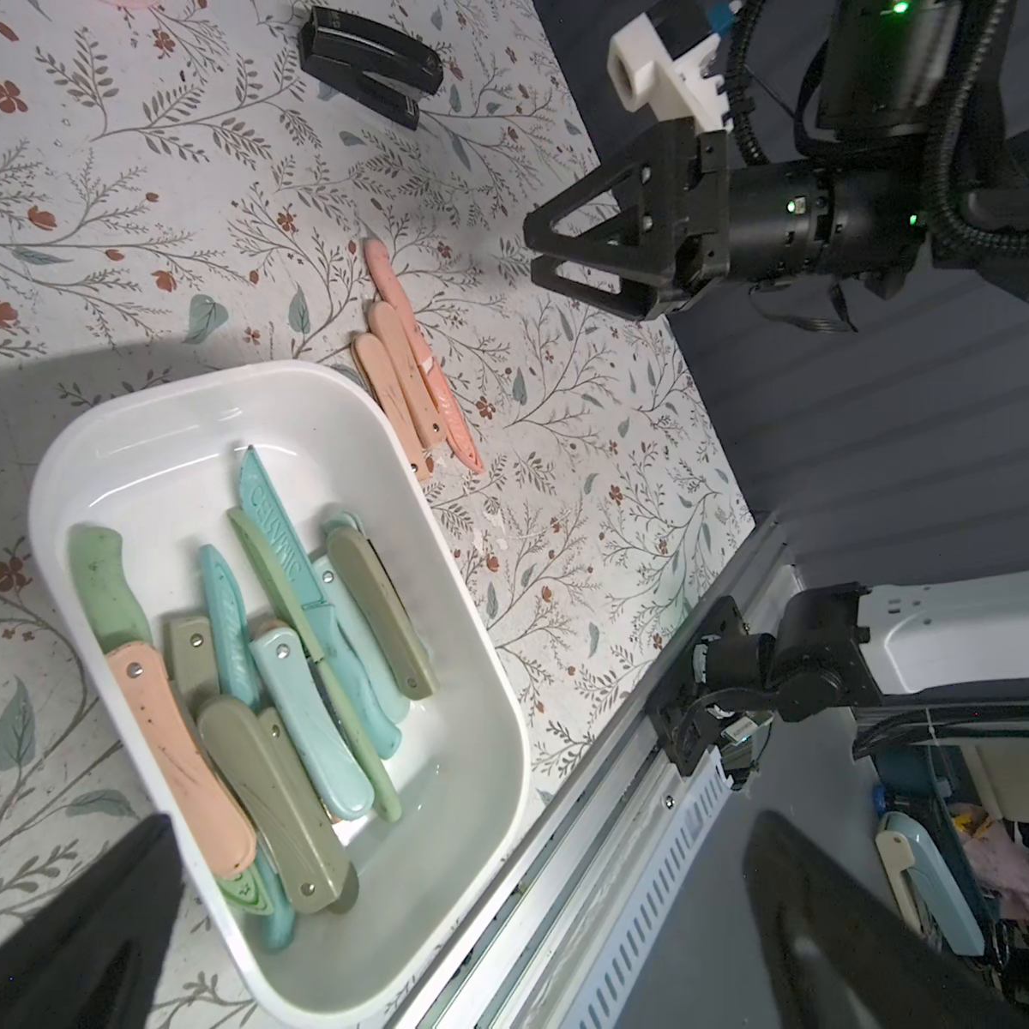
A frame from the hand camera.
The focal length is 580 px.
Measured along its longest side, the white storage box located at (137,469) is about 24.3 cm.
The range from the camera to the white storage box located at (137,469) is 26.9 cm.
The real width of the white storage box located at (137,469) is roughly 16.8 cm.
